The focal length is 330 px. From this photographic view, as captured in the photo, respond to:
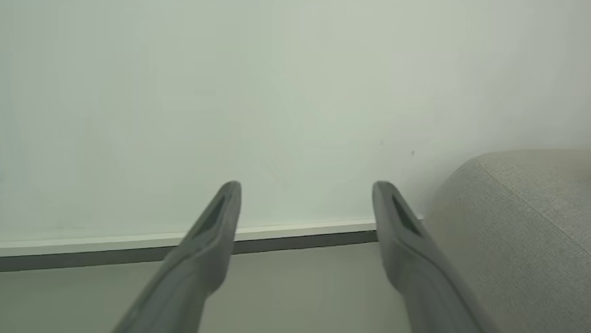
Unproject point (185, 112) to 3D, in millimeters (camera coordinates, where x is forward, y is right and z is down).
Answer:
(541, -178, -87)

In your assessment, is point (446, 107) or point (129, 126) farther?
point (446, 107)

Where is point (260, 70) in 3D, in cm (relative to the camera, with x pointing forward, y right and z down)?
(53.6, -5.6, -15.3)

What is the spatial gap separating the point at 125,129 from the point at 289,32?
303mm

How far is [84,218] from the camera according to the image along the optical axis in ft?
1.965

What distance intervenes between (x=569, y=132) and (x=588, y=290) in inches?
22.59

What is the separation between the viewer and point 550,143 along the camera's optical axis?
2.557 ft

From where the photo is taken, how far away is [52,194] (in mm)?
559

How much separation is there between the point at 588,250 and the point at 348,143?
0.400 metres

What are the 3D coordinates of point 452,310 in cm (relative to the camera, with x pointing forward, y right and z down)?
(7.1, 3.5, 3.2)

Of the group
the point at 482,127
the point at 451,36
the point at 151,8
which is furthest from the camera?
the point at 482,127

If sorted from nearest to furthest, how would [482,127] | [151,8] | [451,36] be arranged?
[151,8], [451,36], [482,127]

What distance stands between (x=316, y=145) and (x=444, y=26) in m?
0.304

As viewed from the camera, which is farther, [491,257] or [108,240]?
[108,240]

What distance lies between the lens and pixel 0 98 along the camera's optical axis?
0.466 meters

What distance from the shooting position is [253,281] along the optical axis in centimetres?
67.0

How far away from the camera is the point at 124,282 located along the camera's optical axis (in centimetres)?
63.1

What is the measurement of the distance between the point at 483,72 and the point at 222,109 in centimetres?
50.3

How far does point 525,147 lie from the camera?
0.768 meters

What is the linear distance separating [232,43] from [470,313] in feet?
1.658

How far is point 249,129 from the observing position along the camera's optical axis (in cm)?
58.4

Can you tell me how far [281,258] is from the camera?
0.732 m

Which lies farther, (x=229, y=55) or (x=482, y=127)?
(x=482, y=127)
